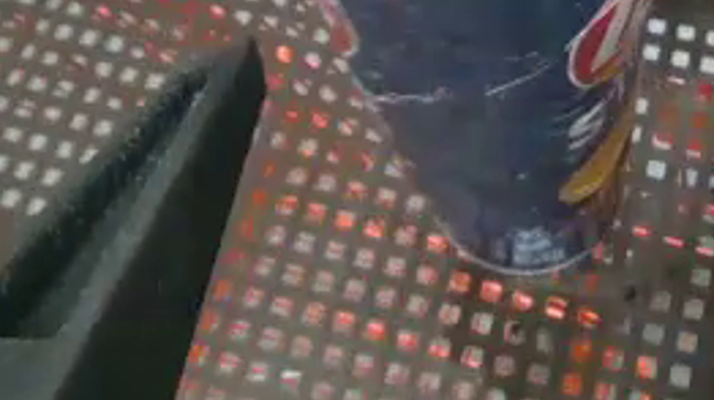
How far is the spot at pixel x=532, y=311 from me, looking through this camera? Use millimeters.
about 288 mm

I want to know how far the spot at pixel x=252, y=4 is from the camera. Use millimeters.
about 348 mm

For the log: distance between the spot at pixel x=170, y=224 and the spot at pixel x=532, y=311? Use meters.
about 0.202 m

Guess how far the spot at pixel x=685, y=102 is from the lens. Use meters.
about 0.297 m

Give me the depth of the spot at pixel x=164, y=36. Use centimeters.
about 35.4 cm

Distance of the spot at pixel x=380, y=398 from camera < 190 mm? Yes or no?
no

